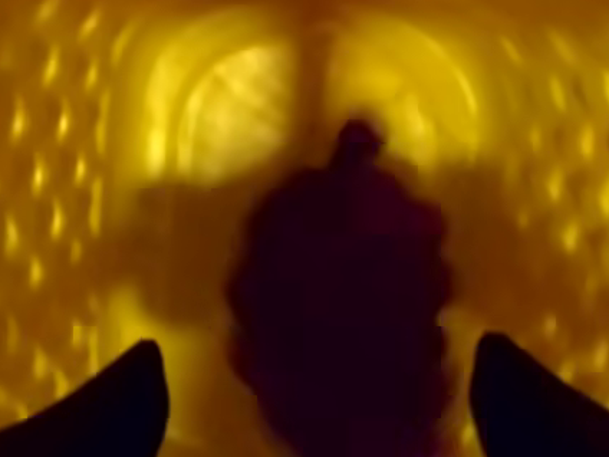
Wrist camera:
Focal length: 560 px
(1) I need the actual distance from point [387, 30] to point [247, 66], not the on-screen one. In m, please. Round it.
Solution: 0.05 meters
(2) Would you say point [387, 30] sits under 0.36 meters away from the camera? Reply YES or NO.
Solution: YES
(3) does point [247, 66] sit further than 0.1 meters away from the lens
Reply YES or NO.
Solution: YES
